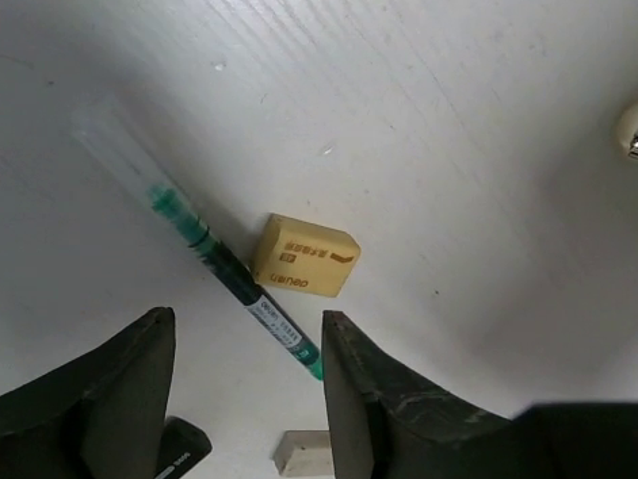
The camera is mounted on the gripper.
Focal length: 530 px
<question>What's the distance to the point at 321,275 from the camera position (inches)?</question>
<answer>Approximately 7.4 inches</answer>
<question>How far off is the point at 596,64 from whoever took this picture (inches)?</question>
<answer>Approximately 7.7 inches</answer>
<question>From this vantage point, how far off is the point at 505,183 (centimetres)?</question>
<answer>Approximately 21.2 centimetres</answer>
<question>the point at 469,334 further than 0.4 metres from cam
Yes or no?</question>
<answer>No</answer>
